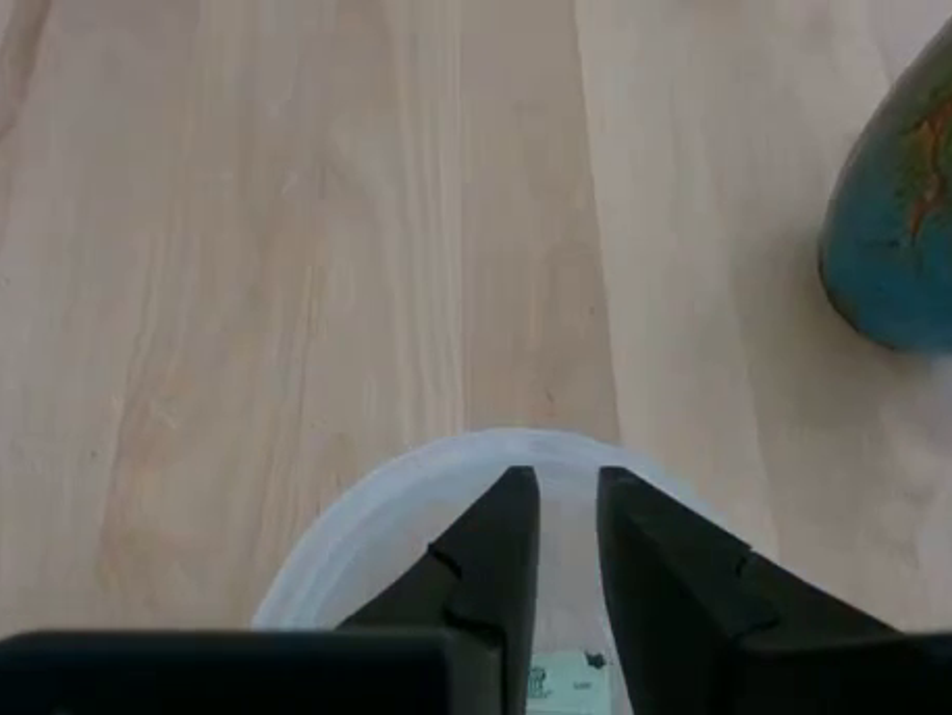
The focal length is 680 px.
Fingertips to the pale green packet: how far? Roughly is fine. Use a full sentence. The Euclidean distance from the gripper fingertips to the pale green packet is 8 cm.
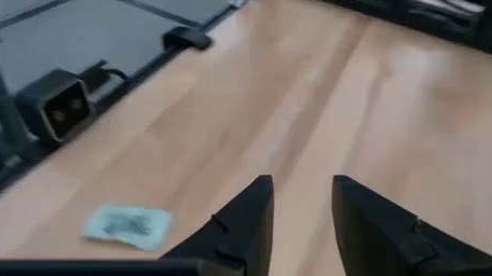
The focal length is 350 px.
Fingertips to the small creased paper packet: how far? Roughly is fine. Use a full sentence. The Euclidean distance from the gripper fingertips to the small creased paper packet is 18 cm.
